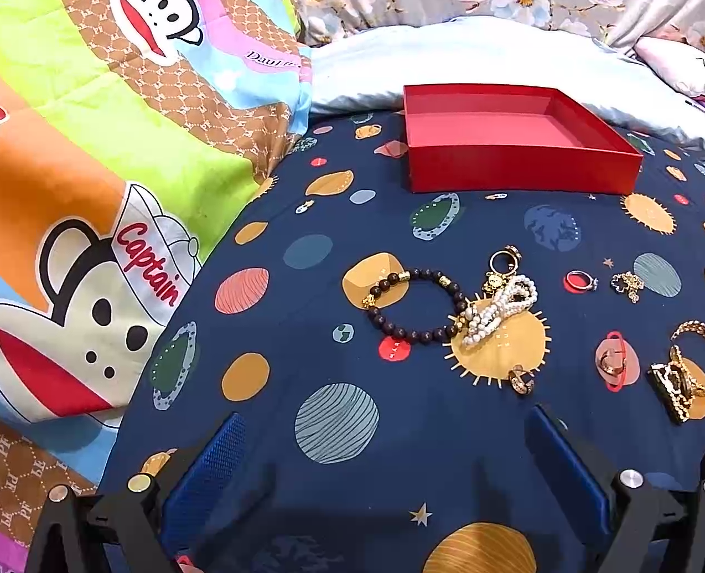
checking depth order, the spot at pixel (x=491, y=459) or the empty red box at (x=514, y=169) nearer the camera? the spot at pixel (x=491, y=459)
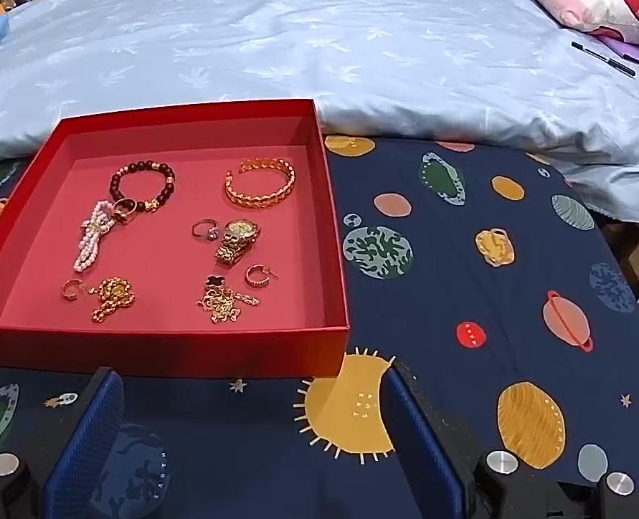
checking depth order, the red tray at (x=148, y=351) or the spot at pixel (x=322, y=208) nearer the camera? the red tray at (x=148, y=351)
